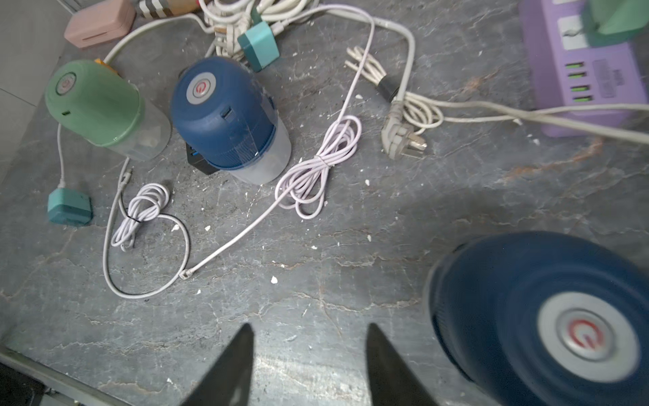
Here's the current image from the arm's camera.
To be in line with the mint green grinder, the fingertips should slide 9.8 in to the left.
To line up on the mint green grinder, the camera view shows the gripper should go up.
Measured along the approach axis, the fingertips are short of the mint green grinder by 8.3 in.
